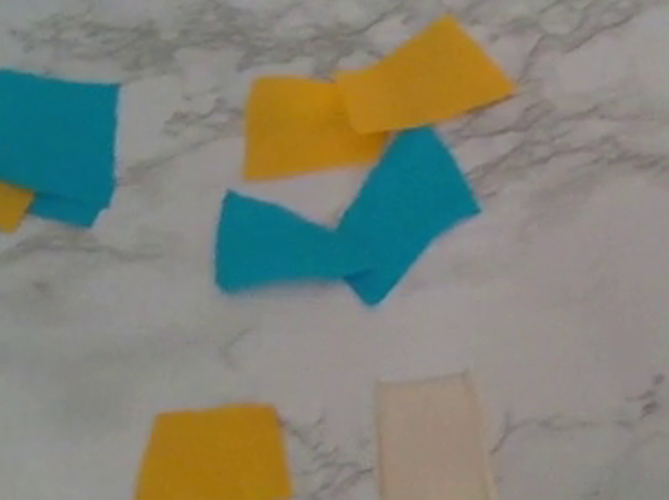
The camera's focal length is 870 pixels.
[request] Let me know how far beyond pixel (637,281) pixel (246,101) sits along the viewing direction.
(a) 0.016 m (b) 0.035 m (c) 0.074 m
[reply] (c) 0.074 m
[request] I want the one farther from the camera, pixel (205,415) or pixel (176,132).
(a) pixel (205,415) (b) pixel (176,132)
[reply] (b) pixel (176,132)
[request] Distance of pixel (176,132) relative to pixel (246,101)?
(a) 0.057 m (b) 0.176 m (c) 0.032 m (d) 0.100 m
[reply] (c) 0.032 m
[request] please estimate depth for pixel (455,196)
(a) 0.490 m (b) 0.720 m (c) 0.227 m (d) 0.333 m
[reply] (d) 0.333 m
